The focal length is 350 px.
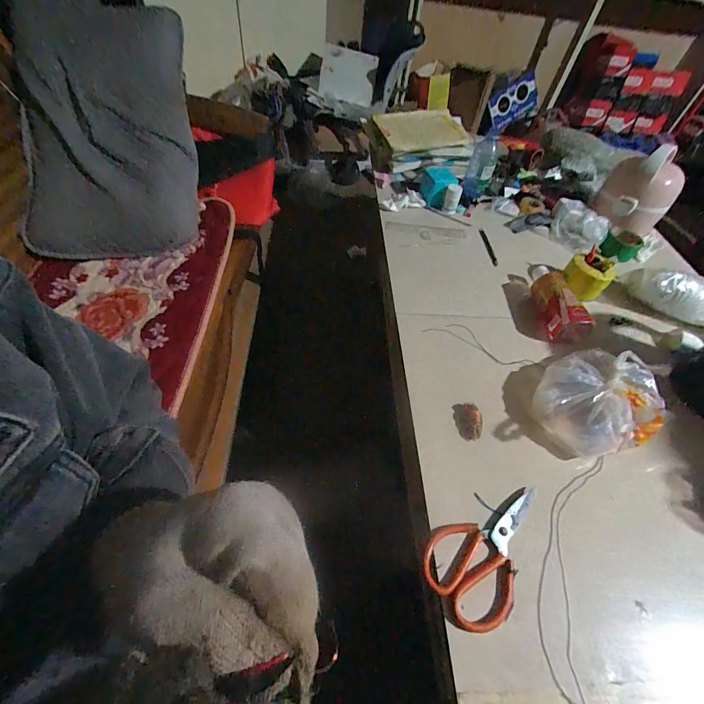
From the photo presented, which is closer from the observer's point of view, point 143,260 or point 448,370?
point 448,370

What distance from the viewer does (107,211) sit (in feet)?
2.83

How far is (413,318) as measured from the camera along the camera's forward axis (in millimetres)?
678

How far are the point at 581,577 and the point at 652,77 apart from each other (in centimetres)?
269.7

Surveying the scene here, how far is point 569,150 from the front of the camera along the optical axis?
105.5 centimetres

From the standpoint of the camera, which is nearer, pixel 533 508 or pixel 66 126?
pixel 533 508

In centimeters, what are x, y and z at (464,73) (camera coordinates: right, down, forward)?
(60.8, -149.9, 189.1)

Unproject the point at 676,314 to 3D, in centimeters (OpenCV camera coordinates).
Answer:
(65.7, -7.7, 71.2)

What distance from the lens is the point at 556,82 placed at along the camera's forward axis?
1959 millimetres

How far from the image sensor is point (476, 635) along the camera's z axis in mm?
396

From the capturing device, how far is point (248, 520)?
157mm

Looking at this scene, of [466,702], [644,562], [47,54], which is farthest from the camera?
[47,54]

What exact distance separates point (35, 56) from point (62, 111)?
110mm

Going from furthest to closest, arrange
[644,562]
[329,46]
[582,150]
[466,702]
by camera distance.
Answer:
[329,46] > [582,150] > [644,562] > [466,702]

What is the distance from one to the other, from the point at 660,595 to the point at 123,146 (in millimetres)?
1308

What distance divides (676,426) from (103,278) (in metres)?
1.27

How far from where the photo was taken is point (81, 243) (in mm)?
874

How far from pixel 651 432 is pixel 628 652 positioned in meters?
0.29

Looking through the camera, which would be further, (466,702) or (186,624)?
(466,702)

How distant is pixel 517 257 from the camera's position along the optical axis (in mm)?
832

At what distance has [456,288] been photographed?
74.5cm

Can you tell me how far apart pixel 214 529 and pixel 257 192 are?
1039 mm

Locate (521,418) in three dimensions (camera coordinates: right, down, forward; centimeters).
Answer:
(27.4, 10.8, 56.7)
